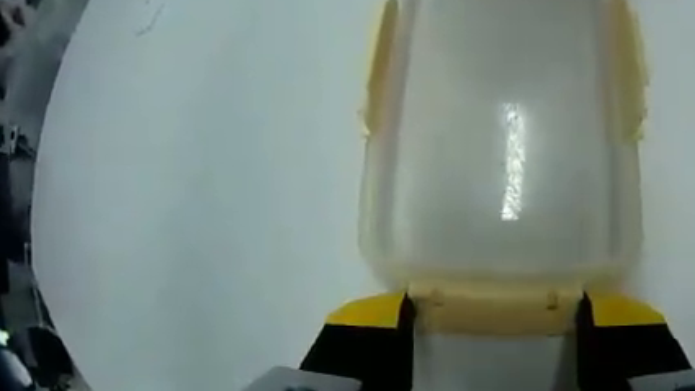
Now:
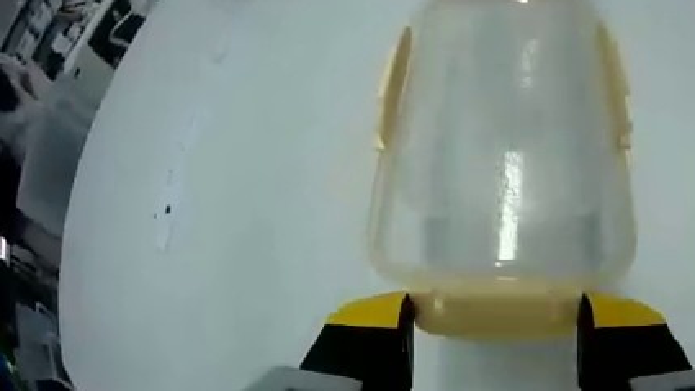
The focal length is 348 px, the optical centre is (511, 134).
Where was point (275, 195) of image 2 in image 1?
out of view
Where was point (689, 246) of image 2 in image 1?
out of view
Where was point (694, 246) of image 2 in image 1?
out of view
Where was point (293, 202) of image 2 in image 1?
out of view
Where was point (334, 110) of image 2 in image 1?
out of view
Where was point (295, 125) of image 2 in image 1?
out of view
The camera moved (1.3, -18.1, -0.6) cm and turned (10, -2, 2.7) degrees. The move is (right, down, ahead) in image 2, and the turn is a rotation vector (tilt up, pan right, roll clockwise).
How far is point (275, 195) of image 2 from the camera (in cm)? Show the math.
Match in image 1: out of view, so can't triangulate
Depth: about 24.6 cm
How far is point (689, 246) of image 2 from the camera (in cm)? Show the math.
Match in image 1: out of view, so can't triangulate
Depth: about 20.6 cm
